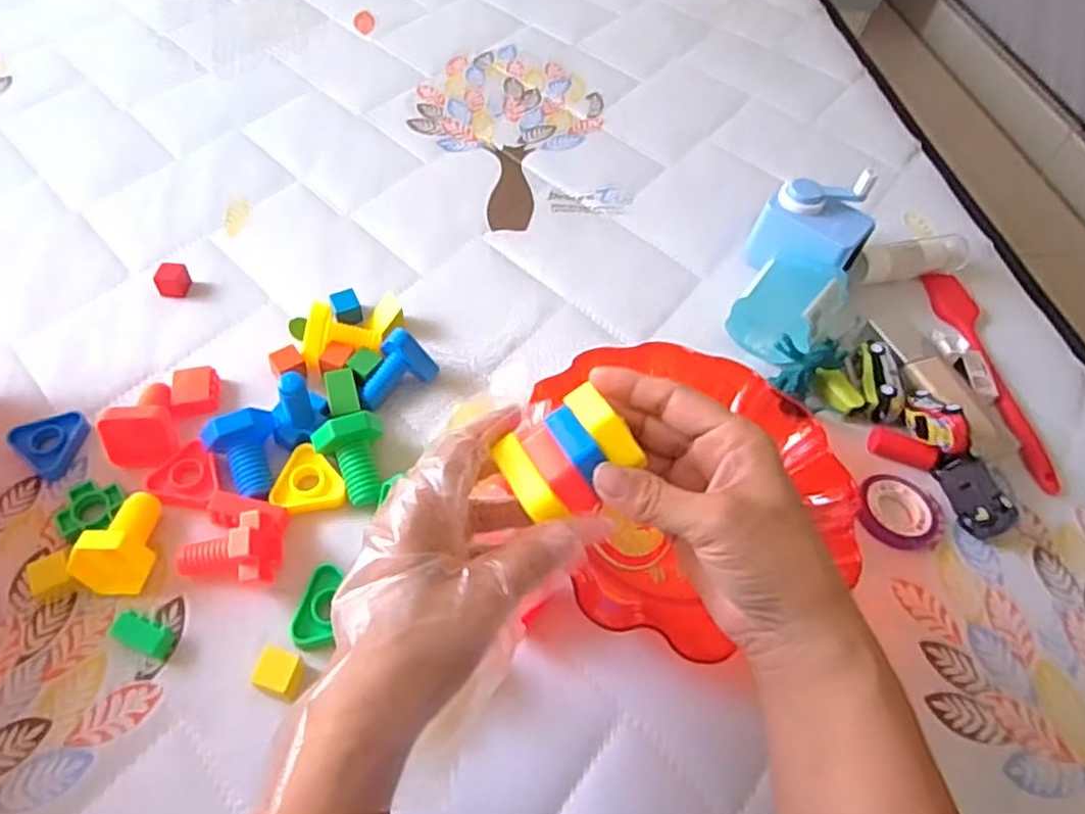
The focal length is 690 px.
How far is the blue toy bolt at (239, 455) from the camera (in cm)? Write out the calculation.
Endpoints: (246, 407), (246, 497)
True size ≈ 5.9 cm
Apparent size = 497 - 407 = 90 px
Depth = focal length · true size / apparent size = 690 · 5.9 / 90 = 45.2 cm
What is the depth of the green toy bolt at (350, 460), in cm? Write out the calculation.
Endpoints: (359, 410), (359, 509)
True size ≈ 6.4 cm
Apparent size = 509 - 410 = 99 px
Depth = focal length · true size / apparent size = 690 · 6.4 / 99 = 44.6 cm
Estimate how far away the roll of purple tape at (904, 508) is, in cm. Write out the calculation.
Endpoints: (858, 512), (940, 512)
True size ≈ 5.5 cm
Apparent size = 940 - 858 = 82 px
Depth = focal length · true size / apparent size = 690 · 5.5 / 82 = 46.3 cm
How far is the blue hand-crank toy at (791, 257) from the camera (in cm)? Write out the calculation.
Endpoints: (864, 170), (764, 363)
True size ≈ 17.6 cm
Apparent size = √((864 - 764)² + (363 - 170)²) = 217 px
Depth = focal length · true size / apparent size = 690 · 17.6 / 217 = 56.0 cm
